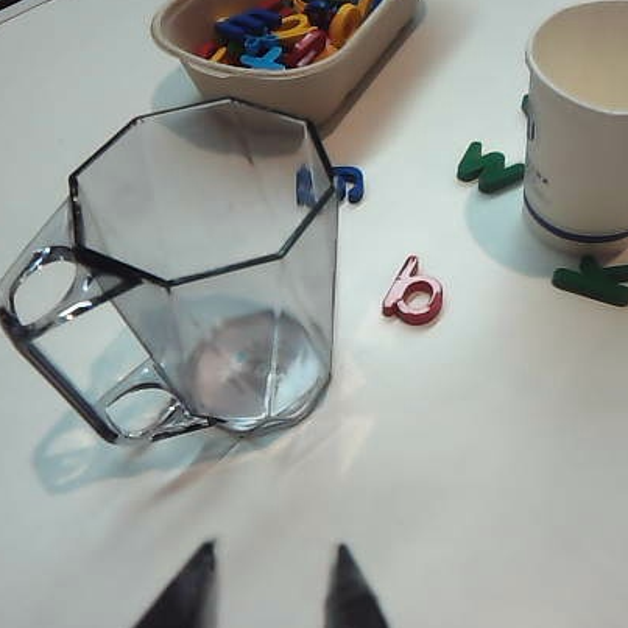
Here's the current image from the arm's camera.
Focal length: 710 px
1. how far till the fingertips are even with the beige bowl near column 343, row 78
~30.5 cm.
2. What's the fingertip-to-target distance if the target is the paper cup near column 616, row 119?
~20.8 cm.
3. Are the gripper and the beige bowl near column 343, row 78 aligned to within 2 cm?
Yep.
